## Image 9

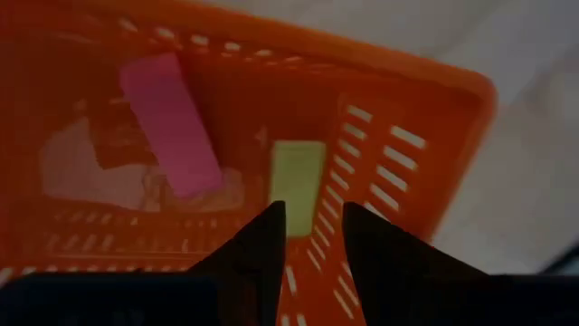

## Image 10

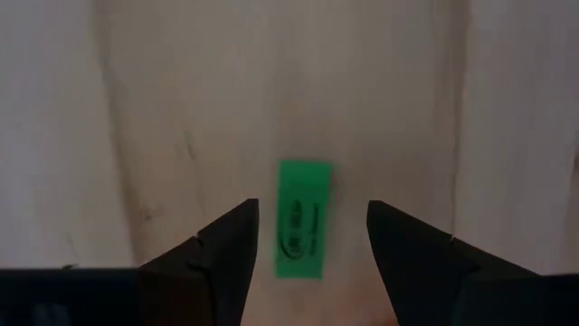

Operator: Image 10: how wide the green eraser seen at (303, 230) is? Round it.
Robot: 2 centimeters
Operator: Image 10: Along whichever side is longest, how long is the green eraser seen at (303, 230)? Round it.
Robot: 5 centimeters
